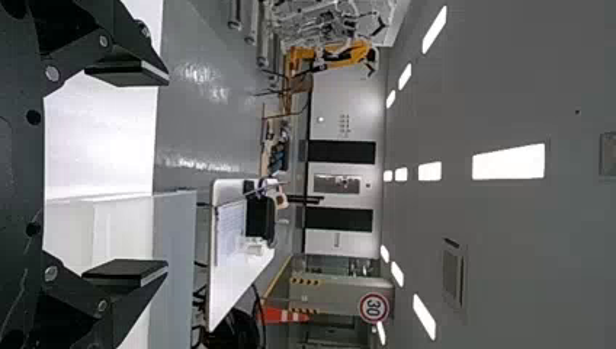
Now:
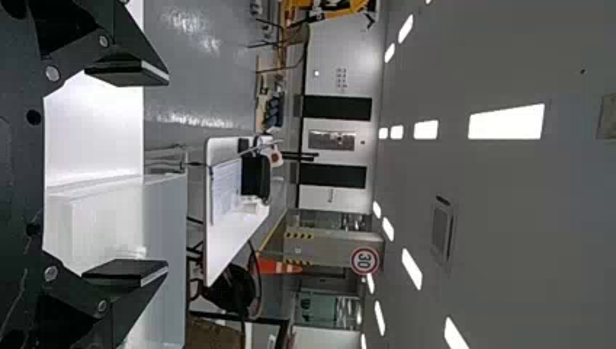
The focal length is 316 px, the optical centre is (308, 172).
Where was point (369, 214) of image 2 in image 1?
[377, 259]
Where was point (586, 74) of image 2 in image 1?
[581, 114]
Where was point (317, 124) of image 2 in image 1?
[322, 168]
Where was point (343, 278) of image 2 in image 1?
[352, 329]
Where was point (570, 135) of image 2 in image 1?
[573, 173]
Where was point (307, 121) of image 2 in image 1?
[312, 165]
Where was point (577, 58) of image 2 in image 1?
[570, 100]
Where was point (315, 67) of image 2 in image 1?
[319, 113]
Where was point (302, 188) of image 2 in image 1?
[308, 232]
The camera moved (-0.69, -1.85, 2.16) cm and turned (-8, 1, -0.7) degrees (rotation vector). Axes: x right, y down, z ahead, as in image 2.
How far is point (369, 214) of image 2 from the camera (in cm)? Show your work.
In image 1: (377, 259)
Lens distortion: small
With the camera's turn undone = (377, 259) rotated by (8, -1, 0.7) degrees = (369, 214)
Parallax in x = 369 − 369 = 0 px, too small to triangulate
Estimated depth ≈ 951.2 cm
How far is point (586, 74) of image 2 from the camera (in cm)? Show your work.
In image 1: (581, 114)
Lens distortion: small
With the camera's turn undone = (581, 114) rotated by (8, -1, 0.7) degrees = (582, 72)
Parallax in x = 582 − 586 = -4 px, too small to triangulate
Estimated depth ≈ 195.5 cm
